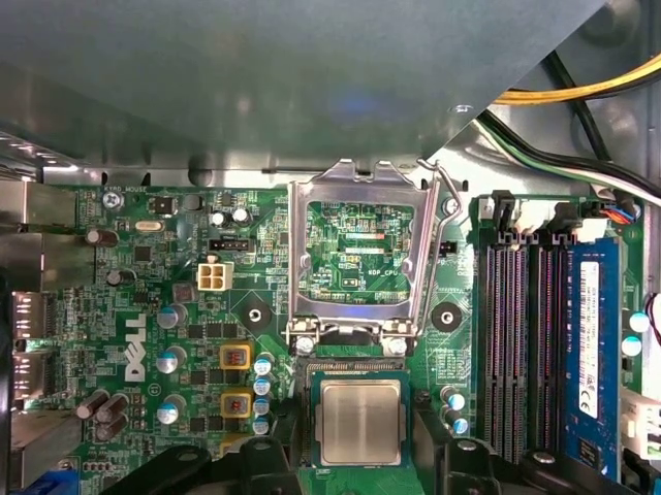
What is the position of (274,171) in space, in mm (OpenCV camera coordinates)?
(-22, -33, 164)

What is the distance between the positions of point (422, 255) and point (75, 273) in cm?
12.4

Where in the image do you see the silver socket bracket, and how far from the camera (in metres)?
[356,185], 0.131 metres

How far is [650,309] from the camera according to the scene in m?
0.17

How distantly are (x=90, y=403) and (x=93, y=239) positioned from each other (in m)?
0.06

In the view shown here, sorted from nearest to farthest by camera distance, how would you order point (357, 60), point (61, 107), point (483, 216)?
point (357, 60) → point (61, 107) → point (483, 216)

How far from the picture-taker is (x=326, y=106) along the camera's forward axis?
9.5 centimetres

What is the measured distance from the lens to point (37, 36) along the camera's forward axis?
0.213 ft

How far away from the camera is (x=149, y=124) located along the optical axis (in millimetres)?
109

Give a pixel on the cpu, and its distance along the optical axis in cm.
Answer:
(358, 421), 15.3 cm

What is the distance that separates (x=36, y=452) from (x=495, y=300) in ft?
0.56

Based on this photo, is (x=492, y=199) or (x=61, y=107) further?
(x=492, y=199)

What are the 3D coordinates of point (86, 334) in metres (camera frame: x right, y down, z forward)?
(-0.095, 0.032, 0.158)

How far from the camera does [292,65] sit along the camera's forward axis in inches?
2.92

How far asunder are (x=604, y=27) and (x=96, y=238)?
22.7cm

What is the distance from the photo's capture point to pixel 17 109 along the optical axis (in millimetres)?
99

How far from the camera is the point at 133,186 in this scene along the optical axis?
16.4 cm

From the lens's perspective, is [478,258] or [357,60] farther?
[478,258]

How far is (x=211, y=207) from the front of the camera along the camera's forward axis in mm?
160
